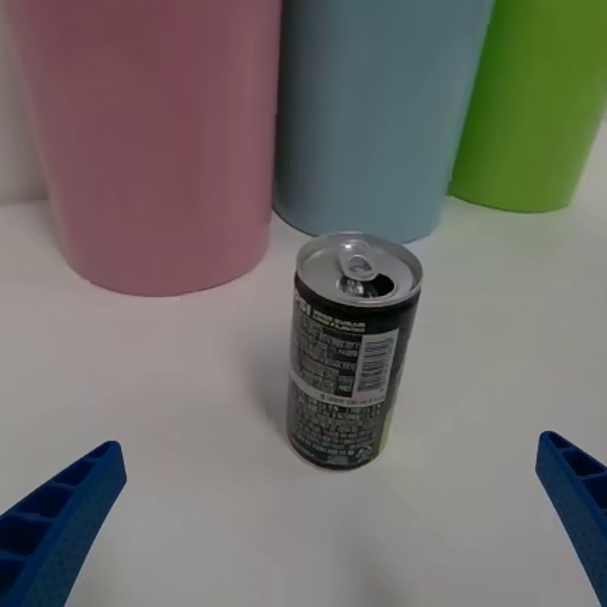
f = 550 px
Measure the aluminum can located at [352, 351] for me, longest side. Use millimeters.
Roughly 112 mm
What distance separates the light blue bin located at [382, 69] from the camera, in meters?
Roughly 0.36 m
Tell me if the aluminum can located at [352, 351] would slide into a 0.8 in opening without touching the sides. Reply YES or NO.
NO
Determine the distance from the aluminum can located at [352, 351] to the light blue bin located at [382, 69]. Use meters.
Roughly 0.22 m
